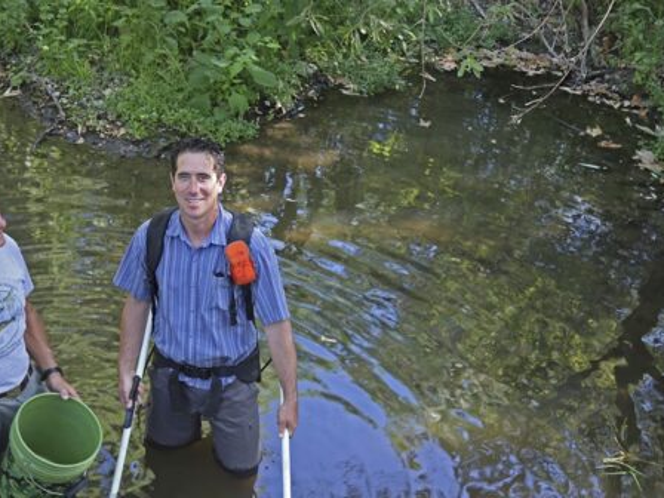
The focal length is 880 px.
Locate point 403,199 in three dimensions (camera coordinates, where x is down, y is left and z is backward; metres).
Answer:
(-0.54, -0.78, -9.65)

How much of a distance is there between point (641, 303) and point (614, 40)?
8.51 m

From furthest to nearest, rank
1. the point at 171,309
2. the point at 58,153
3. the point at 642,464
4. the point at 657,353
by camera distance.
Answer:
the point at 58,153, the point at 657,353, the point at 642,464, the point at 171,309

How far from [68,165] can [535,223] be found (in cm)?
505

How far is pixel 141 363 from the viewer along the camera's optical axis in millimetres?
4586

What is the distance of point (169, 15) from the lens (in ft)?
34.4

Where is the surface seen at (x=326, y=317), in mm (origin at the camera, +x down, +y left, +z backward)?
(558, 43, -7129)

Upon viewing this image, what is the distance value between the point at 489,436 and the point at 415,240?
9.64 feet

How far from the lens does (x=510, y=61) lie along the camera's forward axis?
50.2 ft

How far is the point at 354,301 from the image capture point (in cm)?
738

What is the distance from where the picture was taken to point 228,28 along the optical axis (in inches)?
415

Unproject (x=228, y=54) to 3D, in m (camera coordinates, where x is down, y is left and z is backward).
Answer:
(-2.33, 1.23, -10.47)

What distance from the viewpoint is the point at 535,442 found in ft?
19.9

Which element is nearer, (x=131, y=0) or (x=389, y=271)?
(x=389, y=271)

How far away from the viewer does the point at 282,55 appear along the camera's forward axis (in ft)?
38.9

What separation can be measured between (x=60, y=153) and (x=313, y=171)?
2.86 metres

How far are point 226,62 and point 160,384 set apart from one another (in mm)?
6435

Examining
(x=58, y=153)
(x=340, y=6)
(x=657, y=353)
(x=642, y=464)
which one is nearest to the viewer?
(x=642, y=464)

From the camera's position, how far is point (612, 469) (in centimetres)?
589

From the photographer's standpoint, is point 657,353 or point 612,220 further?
point 612,220

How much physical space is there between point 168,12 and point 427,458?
7.06 meters

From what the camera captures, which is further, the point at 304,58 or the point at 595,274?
the point at 304,58

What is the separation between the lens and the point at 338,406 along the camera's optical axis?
20.2 feet
